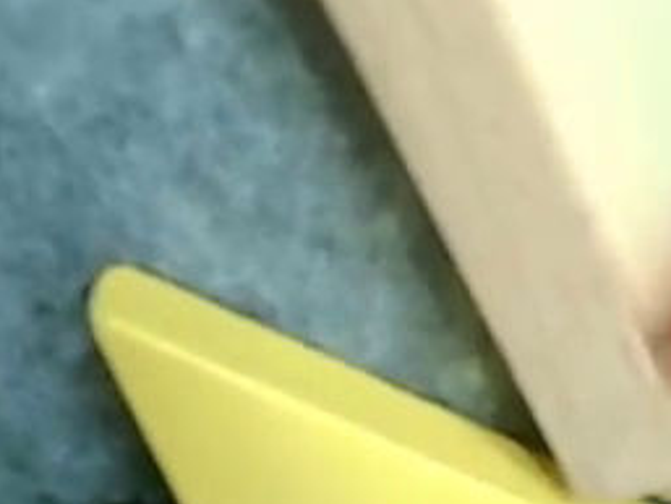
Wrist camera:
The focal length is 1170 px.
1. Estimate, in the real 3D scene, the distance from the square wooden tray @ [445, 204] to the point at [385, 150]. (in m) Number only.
0.010
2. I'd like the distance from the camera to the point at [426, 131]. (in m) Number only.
0.080
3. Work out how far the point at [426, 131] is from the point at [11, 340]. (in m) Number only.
0.045
